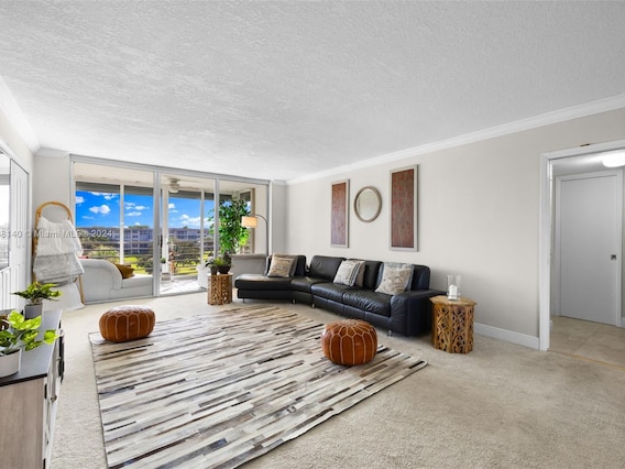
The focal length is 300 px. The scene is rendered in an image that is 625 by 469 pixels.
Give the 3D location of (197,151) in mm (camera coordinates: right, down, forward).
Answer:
(-1792, -1302, 4826)

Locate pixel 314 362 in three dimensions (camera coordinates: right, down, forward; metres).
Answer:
(0.02, 1.22, 2.88)

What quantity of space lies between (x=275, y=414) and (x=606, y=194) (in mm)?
5266

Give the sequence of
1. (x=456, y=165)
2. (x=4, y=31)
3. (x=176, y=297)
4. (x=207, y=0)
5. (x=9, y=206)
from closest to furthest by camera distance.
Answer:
(x=207, y=0), (x=4, y=31), (x=9, y=206), (x=456, y=165), (x=176, y=297)

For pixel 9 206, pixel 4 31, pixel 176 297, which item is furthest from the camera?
pixel 176 297

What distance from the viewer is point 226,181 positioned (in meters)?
6.77

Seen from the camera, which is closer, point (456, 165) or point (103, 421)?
point (103, 421)

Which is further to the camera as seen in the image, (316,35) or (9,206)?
(9,206)

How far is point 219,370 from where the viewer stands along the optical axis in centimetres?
274

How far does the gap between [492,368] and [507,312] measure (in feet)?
3.26

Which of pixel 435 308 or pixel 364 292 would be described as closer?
pixel 435 308

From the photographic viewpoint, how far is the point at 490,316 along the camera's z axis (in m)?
3.63

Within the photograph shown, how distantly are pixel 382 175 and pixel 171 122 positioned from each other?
3171mm

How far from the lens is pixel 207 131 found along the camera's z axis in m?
3.89

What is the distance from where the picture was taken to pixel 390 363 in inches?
112

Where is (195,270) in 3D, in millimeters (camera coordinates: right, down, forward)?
(-2484, 763, 6565)

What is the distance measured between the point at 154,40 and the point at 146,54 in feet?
0.72

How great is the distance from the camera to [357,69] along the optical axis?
7.77ft

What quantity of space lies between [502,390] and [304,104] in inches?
121

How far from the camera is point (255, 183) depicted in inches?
283

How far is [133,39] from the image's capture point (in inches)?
80.9

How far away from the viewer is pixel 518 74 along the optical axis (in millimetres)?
2370

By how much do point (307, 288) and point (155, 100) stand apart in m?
3.37
